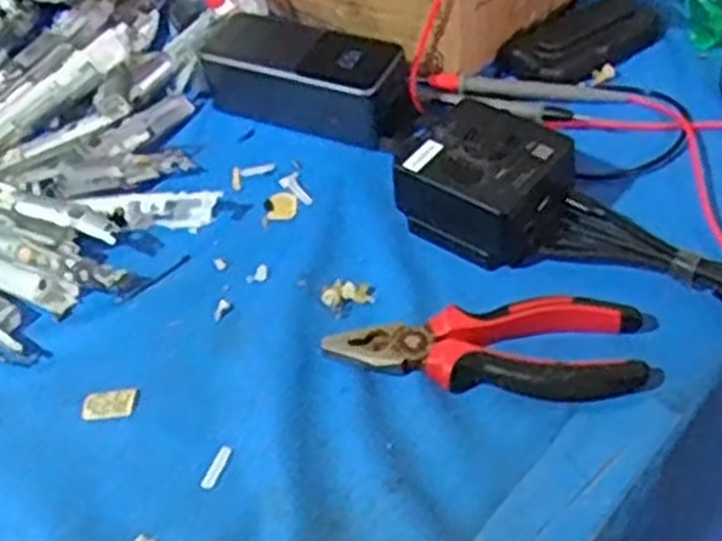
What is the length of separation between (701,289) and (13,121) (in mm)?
431

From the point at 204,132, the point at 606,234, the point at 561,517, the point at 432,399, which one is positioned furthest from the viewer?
the point at 204,132

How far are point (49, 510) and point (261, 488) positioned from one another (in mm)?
98

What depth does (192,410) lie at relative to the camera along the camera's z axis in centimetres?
46.7

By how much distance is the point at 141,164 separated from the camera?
585mm

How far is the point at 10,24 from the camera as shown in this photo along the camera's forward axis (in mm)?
720

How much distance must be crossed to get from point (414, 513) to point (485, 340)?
10.0 centimetres

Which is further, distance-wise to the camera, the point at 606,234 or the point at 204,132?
the point at 204,132

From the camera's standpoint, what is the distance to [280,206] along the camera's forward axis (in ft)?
1.850

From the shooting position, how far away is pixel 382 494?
1.375ft

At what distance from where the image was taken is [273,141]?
61.2 centimetres

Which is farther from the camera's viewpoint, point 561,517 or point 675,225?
point 675,225

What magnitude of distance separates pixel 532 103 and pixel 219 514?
1.059 feet

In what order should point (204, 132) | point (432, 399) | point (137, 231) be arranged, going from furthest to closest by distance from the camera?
point (204, 132) → point (137, 231) → point (432, 399)

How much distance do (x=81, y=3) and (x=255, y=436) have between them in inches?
15.93

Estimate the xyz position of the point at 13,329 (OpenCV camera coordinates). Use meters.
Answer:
(-0.190, 0.032, 0.517)

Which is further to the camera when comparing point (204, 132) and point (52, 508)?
point (204, 132)

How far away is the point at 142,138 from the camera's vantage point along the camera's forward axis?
1.977ft

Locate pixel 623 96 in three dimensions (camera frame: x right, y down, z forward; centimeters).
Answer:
(17.0, -11.3, 59.3)

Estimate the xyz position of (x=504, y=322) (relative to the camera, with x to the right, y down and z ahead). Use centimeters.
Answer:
(7.2, 2.6, 46.5)

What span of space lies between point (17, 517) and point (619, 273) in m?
0.324

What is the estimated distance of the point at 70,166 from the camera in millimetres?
564

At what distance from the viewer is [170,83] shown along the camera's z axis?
25.17 inches
